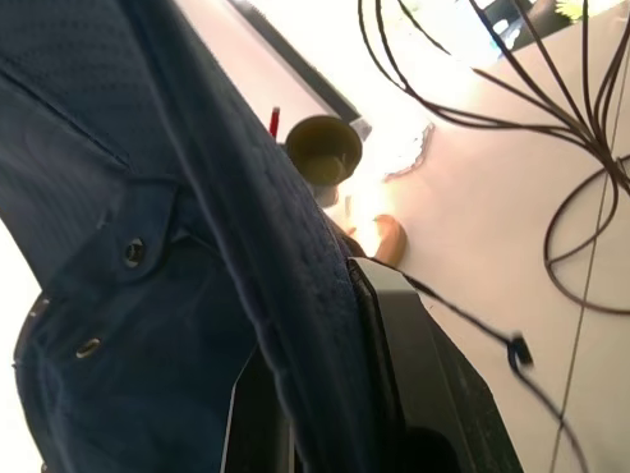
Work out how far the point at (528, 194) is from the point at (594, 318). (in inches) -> 6.3 in
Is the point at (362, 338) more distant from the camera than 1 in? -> yes
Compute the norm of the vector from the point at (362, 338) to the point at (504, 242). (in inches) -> 16.7 in
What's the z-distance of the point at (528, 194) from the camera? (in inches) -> 18.9 in
